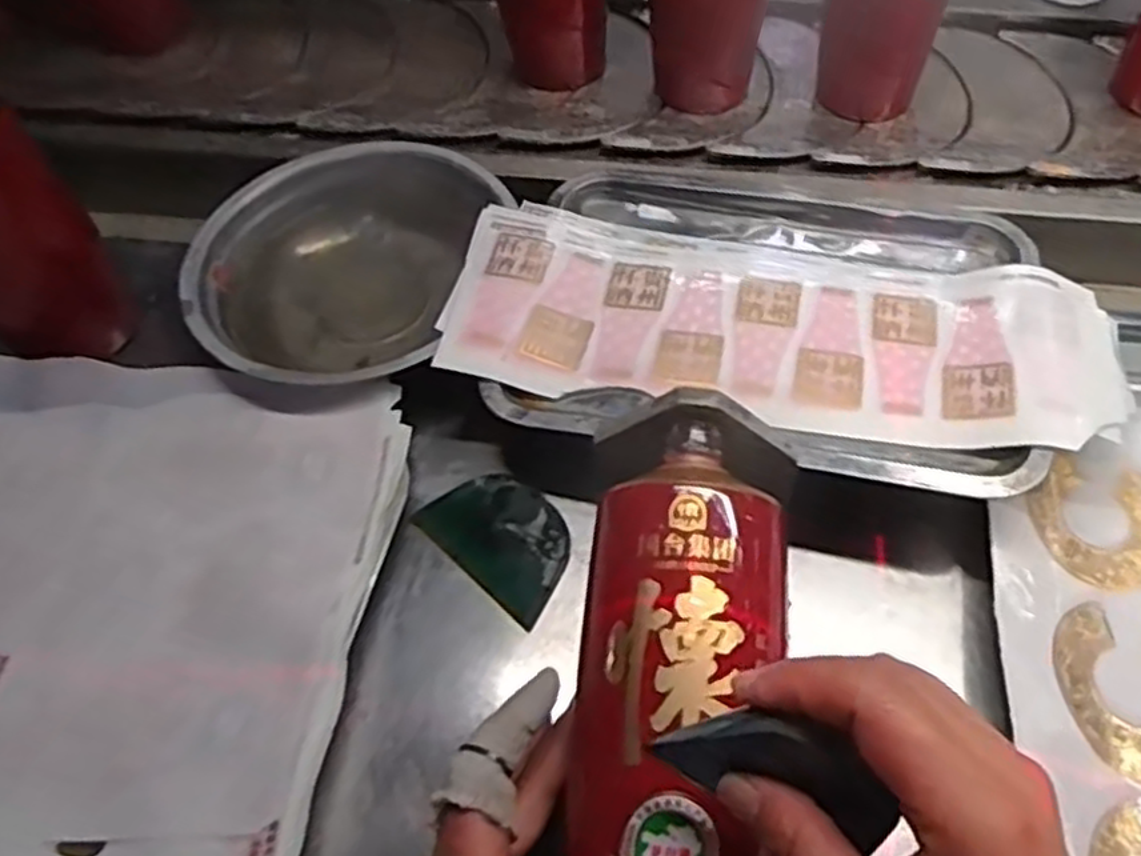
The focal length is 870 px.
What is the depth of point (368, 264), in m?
0.545
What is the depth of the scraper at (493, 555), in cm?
48.4
